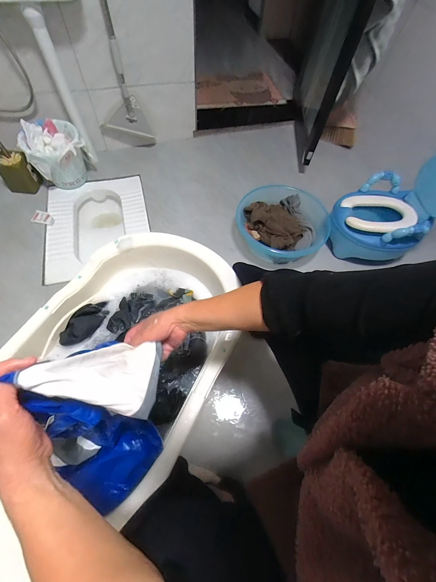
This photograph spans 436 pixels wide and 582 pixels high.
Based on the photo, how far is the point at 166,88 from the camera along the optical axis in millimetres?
1226

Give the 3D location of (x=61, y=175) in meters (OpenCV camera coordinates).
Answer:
(-0.714, -0.527, 1.139)

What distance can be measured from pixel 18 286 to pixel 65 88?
2.835ft

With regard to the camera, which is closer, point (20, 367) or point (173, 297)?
point (20, 367)

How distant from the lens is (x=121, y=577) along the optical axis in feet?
0.743

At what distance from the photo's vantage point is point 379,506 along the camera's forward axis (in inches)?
5.43

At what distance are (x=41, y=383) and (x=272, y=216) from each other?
0.953 m

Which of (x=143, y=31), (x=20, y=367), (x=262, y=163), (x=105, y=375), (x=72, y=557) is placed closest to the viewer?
(x=72, y=557)

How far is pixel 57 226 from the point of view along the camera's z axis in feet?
3.622

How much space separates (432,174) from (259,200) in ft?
2.012

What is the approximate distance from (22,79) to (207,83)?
1067 mm

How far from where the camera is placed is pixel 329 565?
17.3cm

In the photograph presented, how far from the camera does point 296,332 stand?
15.15 inches

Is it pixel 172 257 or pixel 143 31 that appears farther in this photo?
pixel 143 31

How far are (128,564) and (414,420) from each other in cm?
28.5

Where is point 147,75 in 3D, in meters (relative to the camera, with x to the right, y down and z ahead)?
(-0.355, -1.092, 1.265)

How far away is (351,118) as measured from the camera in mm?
1350

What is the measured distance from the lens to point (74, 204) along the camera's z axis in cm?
118.6

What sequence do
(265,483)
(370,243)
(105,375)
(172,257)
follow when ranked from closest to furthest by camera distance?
(105,375), (265,483), (172,257), (370,243)

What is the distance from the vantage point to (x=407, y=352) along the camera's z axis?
0.737 feet

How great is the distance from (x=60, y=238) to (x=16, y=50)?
27.19 inches

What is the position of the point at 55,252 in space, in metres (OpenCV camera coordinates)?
(-0.672, -0.157, 1.035)
